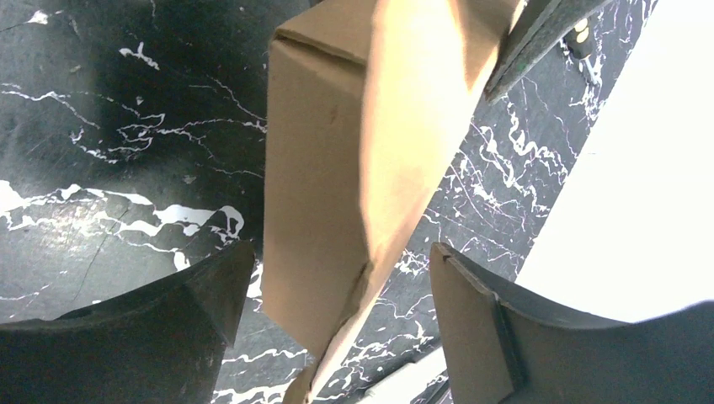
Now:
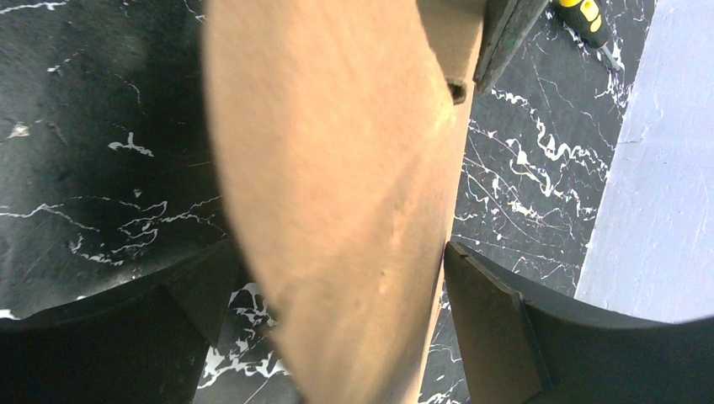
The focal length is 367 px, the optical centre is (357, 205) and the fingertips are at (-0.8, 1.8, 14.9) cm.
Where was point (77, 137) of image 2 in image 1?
[92, 36]
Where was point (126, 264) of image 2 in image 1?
[119, 164]
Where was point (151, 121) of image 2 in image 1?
[161, 36]
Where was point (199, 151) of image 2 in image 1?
[201, 74]
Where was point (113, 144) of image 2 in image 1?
[123, 50]
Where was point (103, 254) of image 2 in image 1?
[99, 150]
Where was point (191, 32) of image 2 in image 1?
out of view
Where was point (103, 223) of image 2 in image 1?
[103, 122]
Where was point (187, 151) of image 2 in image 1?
[190, 72]
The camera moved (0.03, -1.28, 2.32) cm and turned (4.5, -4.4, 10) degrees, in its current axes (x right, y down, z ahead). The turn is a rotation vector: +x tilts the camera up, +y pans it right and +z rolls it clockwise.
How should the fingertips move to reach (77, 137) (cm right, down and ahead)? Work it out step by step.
Same point in image 1: (92, 36)
Lens distortion: small
Corrected for the turn = (92, 36) rotated by (-4.5, 4.4, -10) degrees = (118, 119)
Shift in x = 118 − 77 = 41 px
Pixels from centre = 118 − 357 = -239 px
Depth = (focal length × move right − pixels from centre × move ahead) / shift = (367 × 0.03 − (-239) × 2.32) / 41 = (11.01 − (-554.48)) / 41 = 565.49 / 41 = 13.8 cm
Right of the camera ≈ -10.7 cm
Down from the camera ≈ -2.6 cm
Offset = (right, down, depth) − fingertips = (-10.7, -2.6, 13.8) − (-0.8, 1.8, 14.9) = (-9.9, -4.4, -1.1) cm
Between the fingers? no
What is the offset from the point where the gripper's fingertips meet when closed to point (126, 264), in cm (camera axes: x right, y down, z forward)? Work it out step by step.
Same point in image 1: (119, 164)
Lens distortion: small
Corrected for the turn = (119, 164) rotated by (-4.5, 4.4, -10) degrees = (157, 232)
Shift in y = 232 − 264 = -32 px
Pixels from centre = 232 − 205 = 27 px
Depth = (focal length × move down − pixels from centre × move ahead) / shift = (367 × (-1.28) − 27 × 2.32) / (-32) = (-469.76 − 62.64) / (-32) = -532.4 / (-32) = 16.6 cm
Right of the camera ≈ -10.6 cm
Down from the camera ≈ 2.7 cm
Offset = (right, down, depth) − fingertips = (-10.6, 2.7, 16.6) − (-0.8, 1.8, 14.9) = (-9.8, 0.9, 1.7) cm
Between the fingers? no
